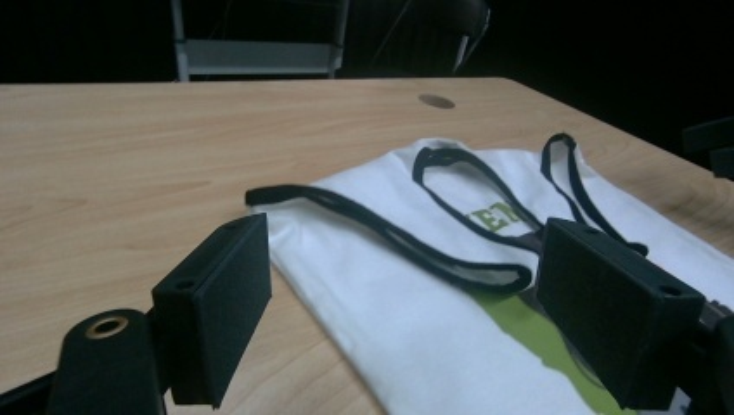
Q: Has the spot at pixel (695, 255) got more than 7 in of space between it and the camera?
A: yes
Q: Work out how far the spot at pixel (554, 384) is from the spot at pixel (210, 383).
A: 6.7 in
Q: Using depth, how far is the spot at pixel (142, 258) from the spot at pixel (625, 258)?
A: 8.3 in
